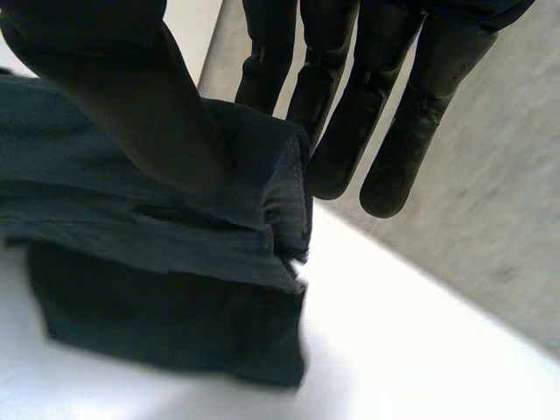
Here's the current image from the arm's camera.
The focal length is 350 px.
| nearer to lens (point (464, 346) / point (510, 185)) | Point (464, 346) |
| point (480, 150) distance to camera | 21.0 inches |
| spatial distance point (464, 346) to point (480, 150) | 11.7 inches |
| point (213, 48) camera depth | 33.7 inches |
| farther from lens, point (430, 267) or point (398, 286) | Point (430, 267) |
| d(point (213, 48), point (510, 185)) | 28.1 inches |
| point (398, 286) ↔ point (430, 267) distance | 5.1 inches |
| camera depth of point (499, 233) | 20.8 inches |
